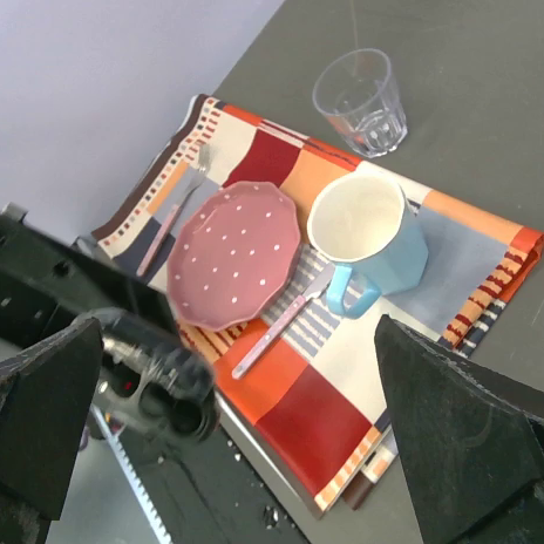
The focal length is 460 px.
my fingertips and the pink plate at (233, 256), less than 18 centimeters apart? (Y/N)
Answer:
N.
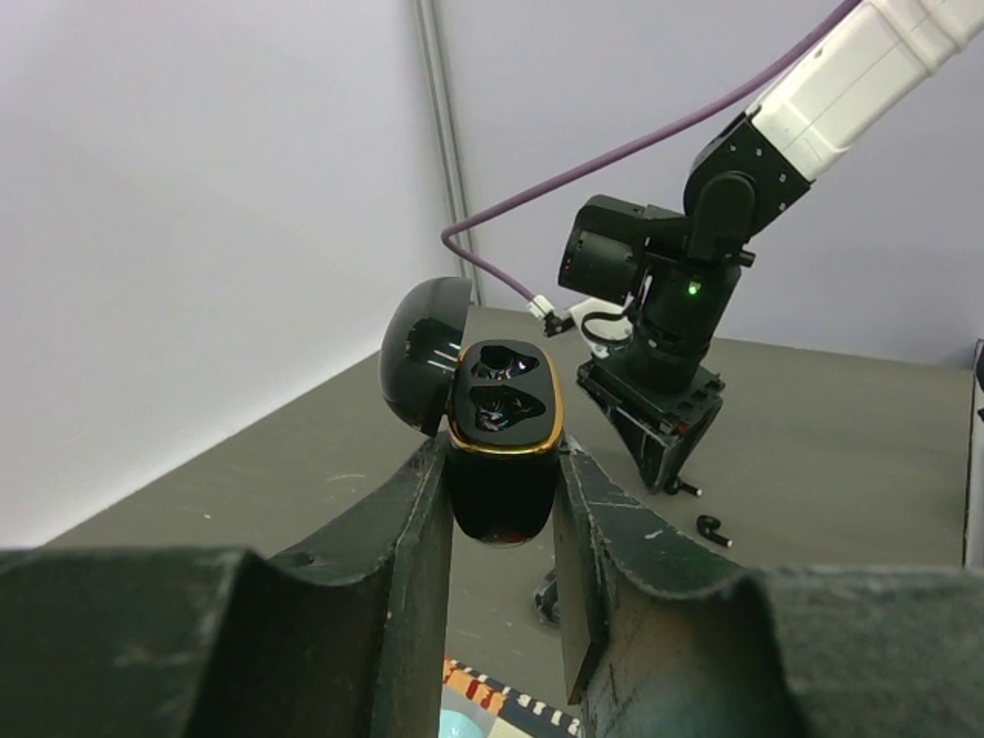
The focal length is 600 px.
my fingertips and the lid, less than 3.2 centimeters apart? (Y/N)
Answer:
N.
